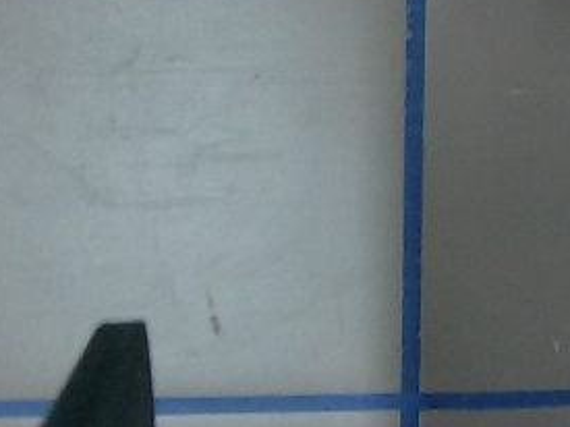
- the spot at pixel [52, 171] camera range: 0.498 meters
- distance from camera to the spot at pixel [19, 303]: 0.520 meters
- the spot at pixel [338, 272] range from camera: 0.504 meters
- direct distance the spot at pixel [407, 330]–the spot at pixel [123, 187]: 0.163 meters
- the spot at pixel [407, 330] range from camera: 0.511 meters
